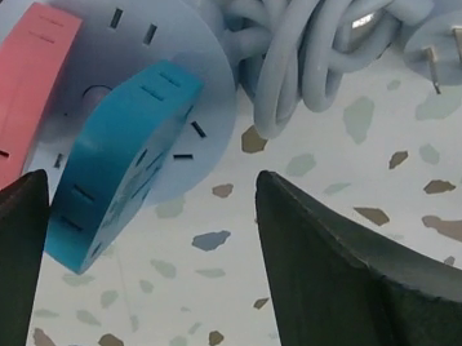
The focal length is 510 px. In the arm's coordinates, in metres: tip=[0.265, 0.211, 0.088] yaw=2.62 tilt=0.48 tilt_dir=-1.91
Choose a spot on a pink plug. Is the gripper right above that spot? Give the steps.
Pink plug: at (27, 65)
Spot straight below the gripper: (155, 170)
Offset right in the picture ≈ -0.036 m
Offset up in the picture ≈ 0.035 m
Picture right, in the arm's axes = (cos(yaw), sin(yaw)) = (cos(2.62), sin(2.62)) = (-0.867, 0.498)
Picture up, in the arm's axes = (-sin(yaw), cos(yaw)) = (-0.498, -0.867)
Move = offset right × picture right + offset up × picture up = -0.036 × (-0.867, 0.498) + 0.035 × (-0.498, -0.867) = (0.014, -0.048) m
Goal = tip + move = (0.265, 0.211) + (0.014, -0.048) = (0.279, 0.163) m
Length of the move = √(0.014² + (-0.048)²) = 0.050 m
Lined up (within 0.02 m)? 0.050 ≥ 0.02, so no
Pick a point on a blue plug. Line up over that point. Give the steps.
Blue plug: at (125, 141)
Spot straight below the gripper: (155, 170)
Offset right in the picture ≈ -0.006 m
Offset up in the picture ≈ 0.019 m
Picture right, in the arm's axes = (cos(yaw), sin(yaw)) = (cos(2.62), sin(2.62)) = (-0.867, 0.498)
Picture up, in the arm's axes = (-sin(yaw), cos(yaw)) = (-0.498, -0.867)
Move = offset right × picture right + offset up × picture up = -0.006 × (-0.867, 0.498) + 0.019 × (-0.498, -0.867) = (-0.004, -0.019) m
Goal = tip + move = (0.265, 0.211) + (-0.004, -0.019) = (0.261, 0.192) m
Length of the move = √((-0.004)² + (-0.019)²) = 0.019 m
Lined up before the move (within 0.02 m)? 0.019 < 0.02, so yes
